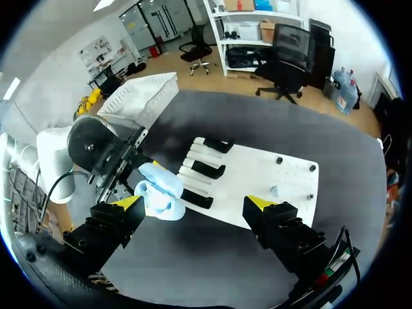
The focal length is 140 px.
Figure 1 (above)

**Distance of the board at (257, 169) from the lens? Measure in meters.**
Approx. 0.248 metres.

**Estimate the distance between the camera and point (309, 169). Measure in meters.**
Approx. 0.209 metres.

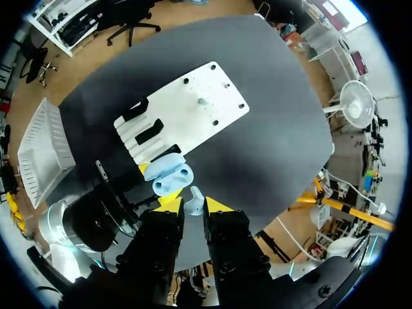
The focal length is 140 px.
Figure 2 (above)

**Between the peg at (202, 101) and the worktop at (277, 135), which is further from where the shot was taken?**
The worktop.

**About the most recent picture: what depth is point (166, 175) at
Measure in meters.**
Approx. 0.147 metres.

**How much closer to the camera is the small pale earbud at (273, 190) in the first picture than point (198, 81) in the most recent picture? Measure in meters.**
0.083 metres.

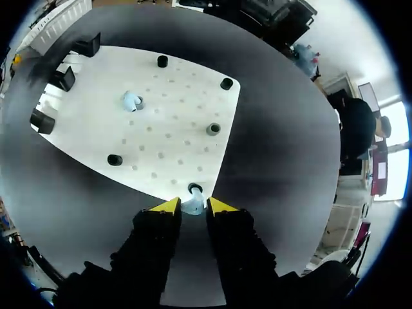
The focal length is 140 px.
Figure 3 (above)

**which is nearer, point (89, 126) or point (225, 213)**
Point (225, 213).

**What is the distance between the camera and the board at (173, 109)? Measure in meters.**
Approx. 0.134 metres.

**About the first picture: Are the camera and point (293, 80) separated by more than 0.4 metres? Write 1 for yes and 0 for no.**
1

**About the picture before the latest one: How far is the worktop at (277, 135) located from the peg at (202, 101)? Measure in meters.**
Approx. 0.227 metres.

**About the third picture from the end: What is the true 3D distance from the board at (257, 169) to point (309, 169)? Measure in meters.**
Approx. 0.118 metres.

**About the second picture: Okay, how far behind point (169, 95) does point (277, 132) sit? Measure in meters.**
Approx. 0.044 metres.

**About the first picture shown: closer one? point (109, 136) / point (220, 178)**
Point (109, 136).

